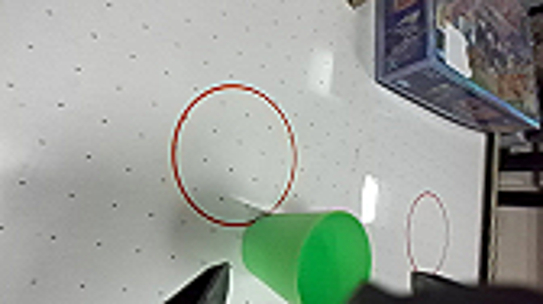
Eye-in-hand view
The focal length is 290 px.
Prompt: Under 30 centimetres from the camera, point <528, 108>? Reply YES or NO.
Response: NO

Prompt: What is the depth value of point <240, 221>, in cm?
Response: About 25.5 centimetres

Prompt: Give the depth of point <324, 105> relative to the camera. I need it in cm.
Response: About 32.7 centimetres

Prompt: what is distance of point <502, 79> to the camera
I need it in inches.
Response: About 17.7 inches

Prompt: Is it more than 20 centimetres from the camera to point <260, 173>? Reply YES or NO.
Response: YES

